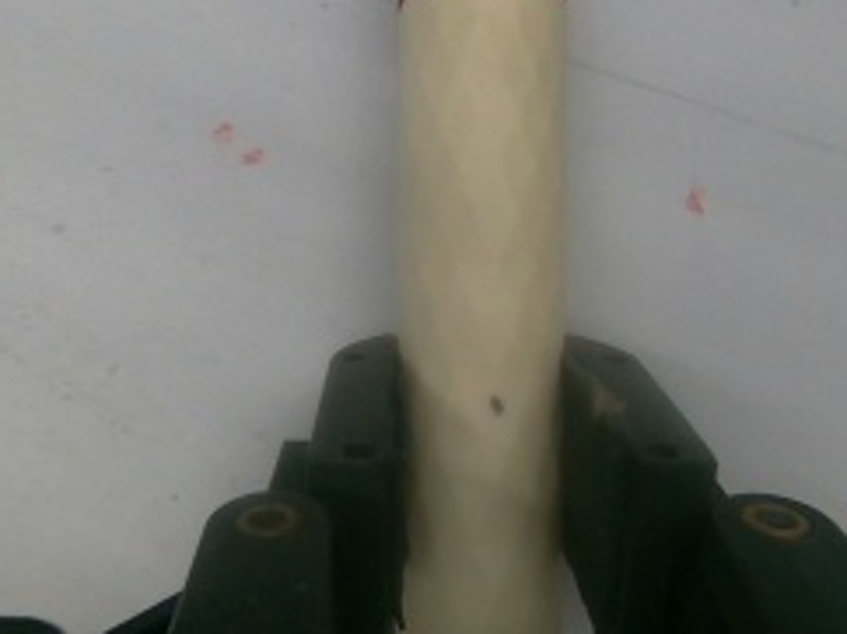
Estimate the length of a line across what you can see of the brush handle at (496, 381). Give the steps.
Real size ≈ 1.7 cm
Opposite edges: (412, 381), (559, 382)
Size in the image = √((559 − 412)² + (382 − 381)²) = 147 px
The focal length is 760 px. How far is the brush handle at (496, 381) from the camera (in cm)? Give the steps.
Distance from the camera = focal length × real size ÷ size in the image = 760 × 1.7 ÷ 147 = 8.8 cm
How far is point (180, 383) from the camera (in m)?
0.115
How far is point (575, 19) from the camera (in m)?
0.128
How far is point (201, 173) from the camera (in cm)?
12.1
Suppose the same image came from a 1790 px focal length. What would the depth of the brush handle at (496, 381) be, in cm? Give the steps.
Distance from the camera = focal length × real size ÷ size in the image = 1790 × 1.7 ÷ 147 = 20.7 cm
